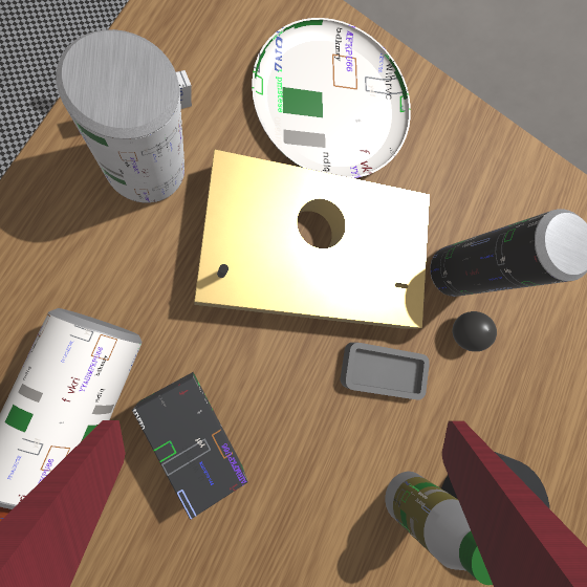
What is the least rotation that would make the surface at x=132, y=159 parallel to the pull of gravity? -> 0 degrees
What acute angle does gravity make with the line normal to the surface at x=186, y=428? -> 0 degrees
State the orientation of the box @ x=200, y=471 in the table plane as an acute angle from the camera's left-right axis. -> 62 degrees
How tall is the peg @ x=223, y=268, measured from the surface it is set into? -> 1 inch
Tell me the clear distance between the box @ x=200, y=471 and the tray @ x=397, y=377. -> 4 inches
